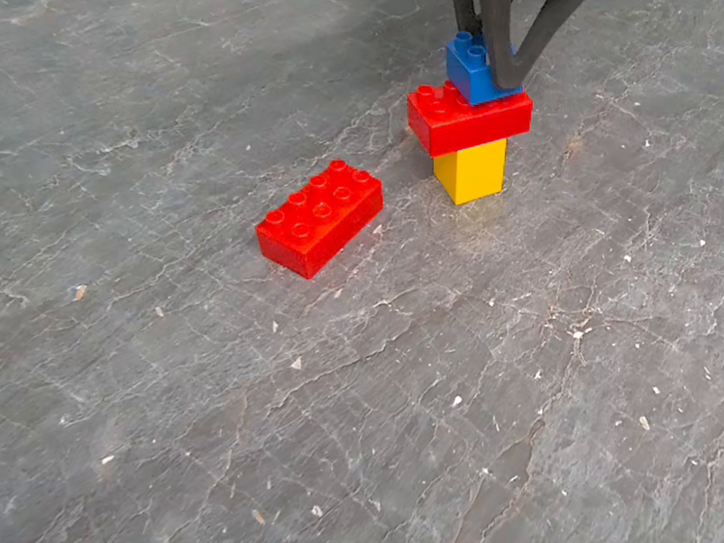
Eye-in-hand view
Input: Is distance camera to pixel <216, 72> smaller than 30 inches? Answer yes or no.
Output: Yes
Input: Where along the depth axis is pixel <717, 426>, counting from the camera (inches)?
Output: 9.6 inches
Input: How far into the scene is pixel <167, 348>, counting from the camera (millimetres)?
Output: 309 millimetres
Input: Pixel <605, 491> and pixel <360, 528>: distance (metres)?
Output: 0.100 metres
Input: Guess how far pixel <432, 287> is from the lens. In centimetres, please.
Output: 31.5 centimetres
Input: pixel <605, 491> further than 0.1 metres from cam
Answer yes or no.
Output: Yes
